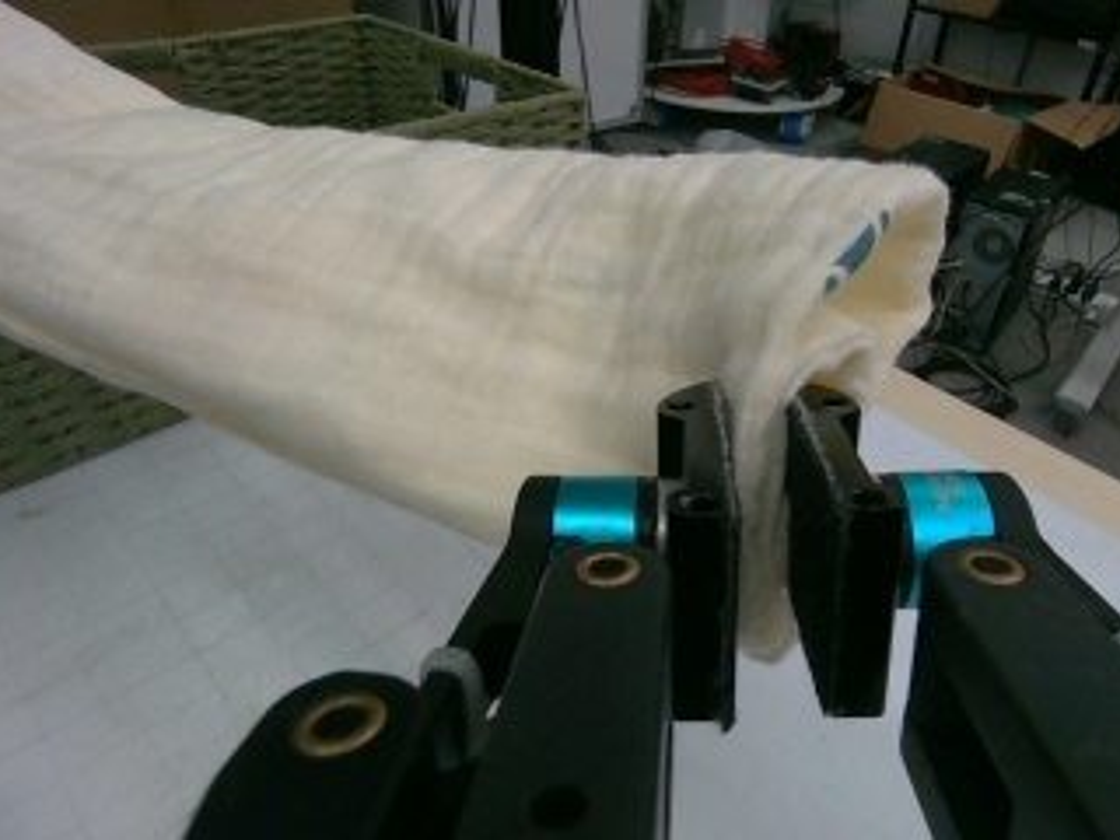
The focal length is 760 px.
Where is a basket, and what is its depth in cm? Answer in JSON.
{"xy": [355, 75], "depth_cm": 61.2}
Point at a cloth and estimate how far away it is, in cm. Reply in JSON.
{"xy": [432, 309], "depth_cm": 13.3}
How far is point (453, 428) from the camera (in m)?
0.13
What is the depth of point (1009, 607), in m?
0.06
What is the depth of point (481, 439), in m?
0.13
